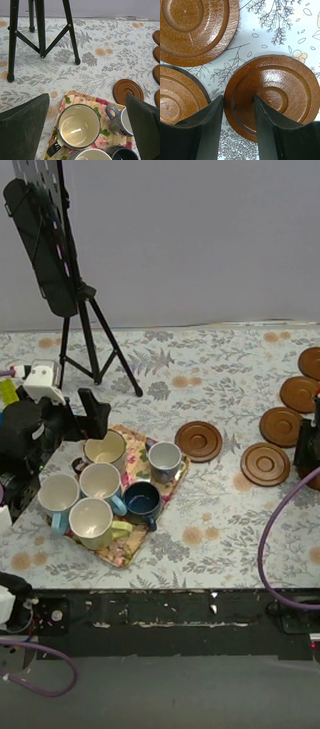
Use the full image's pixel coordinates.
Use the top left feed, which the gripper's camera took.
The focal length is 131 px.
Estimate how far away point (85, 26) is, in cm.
54.3
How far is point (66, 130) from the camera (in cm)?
32.9
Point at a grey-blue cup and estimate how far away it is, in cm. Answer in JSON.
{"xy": [119, 121], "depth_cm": 29.8}
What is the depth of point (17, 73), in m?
0.38
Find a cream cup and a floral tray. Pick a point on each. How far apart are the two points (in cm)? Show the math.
Cream cup: at (79, 126), depth ≈ 34.1 cm
Floral tray: at (69, 93), depth ≈ 38.1 cm
Gap in the image plane ≈ 8.9 cm
Depth gap = 38.1 − 34.1 = 4.0 cm
Distance = √(gap in the image plane² + depth gap²) = √(8.9² + 4.0²) = 9.8 cm
